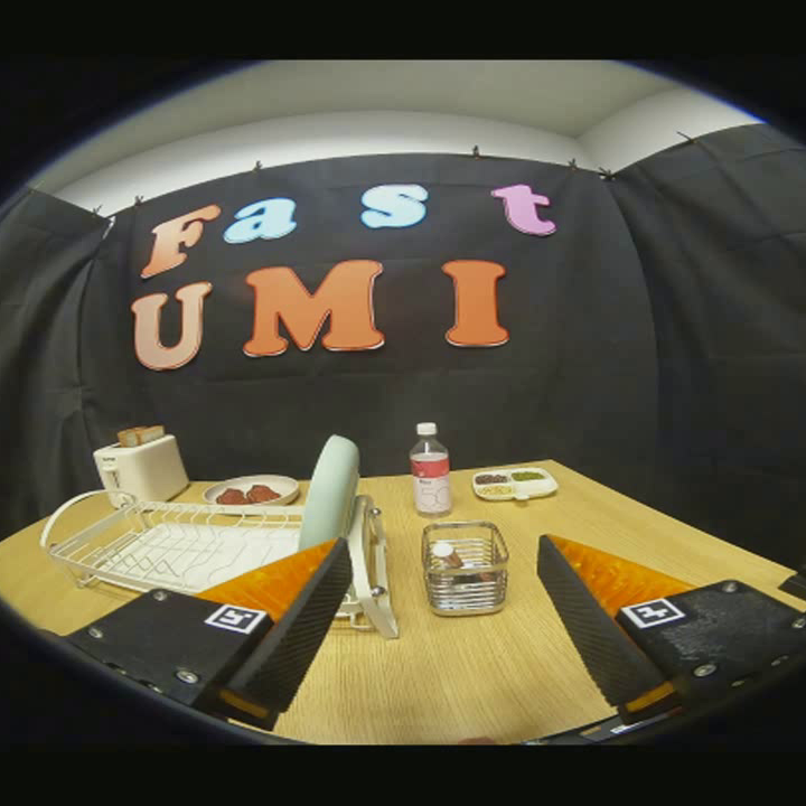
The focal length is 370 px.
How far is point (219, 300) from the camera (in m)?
0.78
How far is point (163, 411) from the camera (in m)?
0.80
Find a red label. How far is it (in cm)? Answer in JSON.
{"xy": [434, 468], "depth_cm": 55.5}
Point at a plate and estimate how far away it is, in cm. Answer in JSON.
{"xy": [494, 490], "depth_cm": 65.4}
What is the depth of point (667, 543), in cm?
38.6
